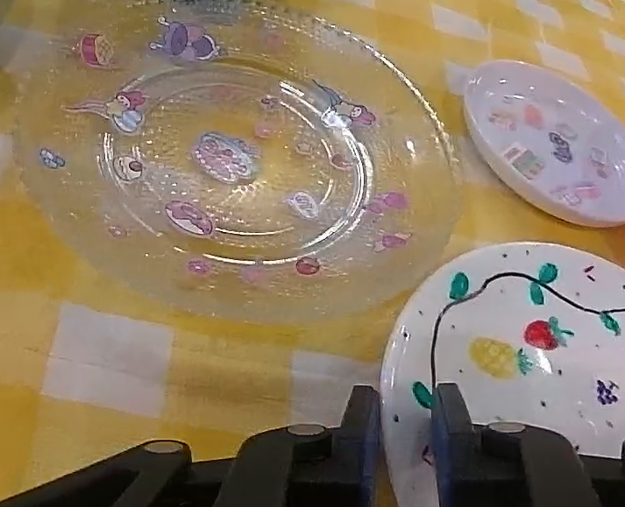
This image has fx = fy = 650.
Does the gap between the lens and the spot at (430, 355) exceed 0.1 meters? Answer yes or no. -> Yes.
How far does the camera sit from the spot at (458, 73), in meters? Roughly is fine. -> 0.29 meters.
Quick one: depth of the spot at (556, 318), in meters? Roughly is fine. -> 0.20 meters.
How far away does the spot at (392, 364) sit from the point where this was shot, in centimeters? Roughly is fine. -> 16 centimeters.
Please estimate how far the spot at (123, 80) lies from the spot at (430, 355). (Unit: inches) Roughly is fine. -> 5 inches.
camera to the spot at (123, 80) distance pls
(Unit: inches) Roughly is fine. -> 8 inches.
